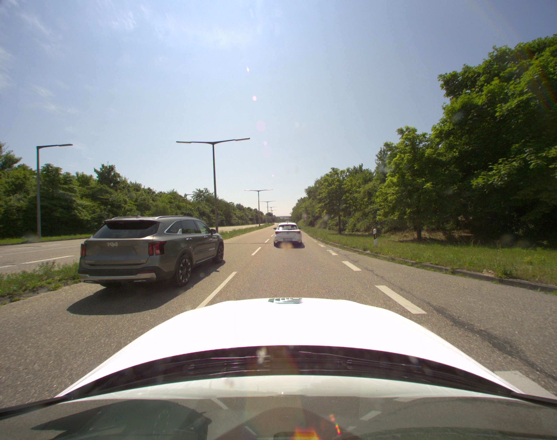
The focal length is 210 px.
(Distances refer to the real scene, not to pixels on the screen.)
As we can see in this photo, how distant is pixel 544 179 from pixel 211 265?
15276 millimetres

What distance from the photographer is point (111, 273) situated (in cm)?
342

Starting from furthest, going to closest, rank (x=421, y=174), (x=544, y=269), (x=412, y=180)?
(x=421, y=174), (x=412, y=180), (x=544, y=269)

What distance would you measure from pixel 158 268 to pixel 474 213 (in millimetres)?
15696

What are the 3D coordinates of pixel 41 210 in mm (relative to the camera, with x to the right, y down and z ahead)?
(-26459, -951, 22867)

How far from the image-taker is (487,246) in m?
10.4

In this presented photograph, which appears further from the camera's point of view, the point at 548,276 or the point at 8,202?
the point at 8,202

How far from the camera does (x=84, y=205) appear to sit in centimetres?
2729

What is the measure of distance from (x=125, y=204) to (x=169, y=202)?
14623mm

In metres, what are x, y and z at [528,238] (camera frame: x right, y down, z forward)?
(13.61, 1.06, 11.53)

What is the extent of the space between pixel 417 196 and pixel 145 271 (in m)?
13.8

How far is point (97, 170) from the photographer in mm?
36992

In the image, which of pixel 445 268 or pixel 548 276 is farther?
pixel 445 268

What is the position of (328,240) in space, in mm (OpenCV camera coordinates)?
(3141, 1482, 14278)

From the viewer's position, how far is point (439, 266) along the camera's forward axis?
616cm

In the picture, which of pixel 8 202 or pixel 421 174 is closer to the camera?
pixel 421 174

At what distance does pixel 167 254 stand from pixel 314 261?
16.9ft

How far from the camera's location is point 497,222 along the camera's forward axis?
12.9 meters

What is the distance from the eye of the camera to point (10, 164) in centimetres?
2636

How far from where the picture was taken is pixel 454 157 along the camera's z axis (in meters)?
12.5

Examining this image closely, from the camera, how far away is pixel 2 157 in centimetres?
2537

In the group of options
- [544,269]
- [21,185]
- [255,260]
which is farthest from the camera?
[21,185]

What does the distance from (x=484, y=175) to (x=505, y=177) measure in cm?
230
